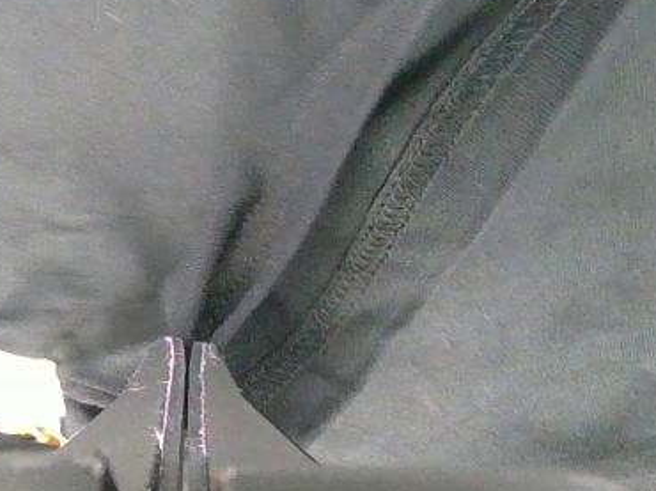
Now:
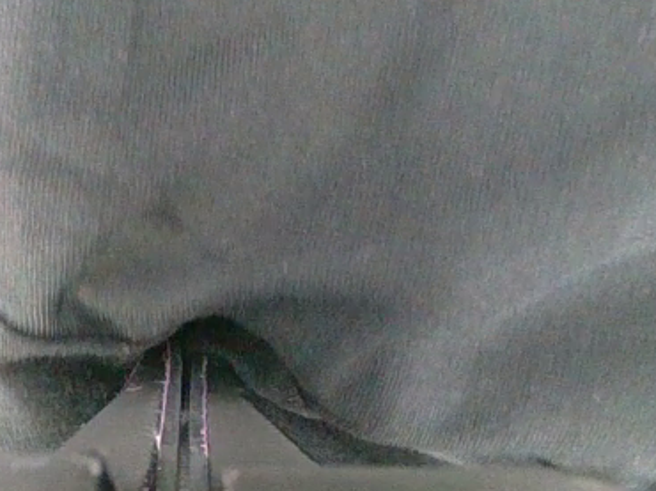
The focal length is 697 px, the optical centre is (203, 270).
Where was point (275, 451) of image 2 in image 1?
on the gripper
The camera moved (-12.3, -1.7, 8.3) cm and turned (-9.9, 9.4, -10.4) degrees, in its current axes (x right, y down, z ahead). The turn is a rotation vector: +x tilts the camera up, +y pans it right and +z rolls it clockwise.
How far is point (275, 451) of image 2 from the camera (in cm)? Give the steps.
Same point in image 1: it moves with the camera, so can't triangulate
Estimated depth ≈ 8.7 cm
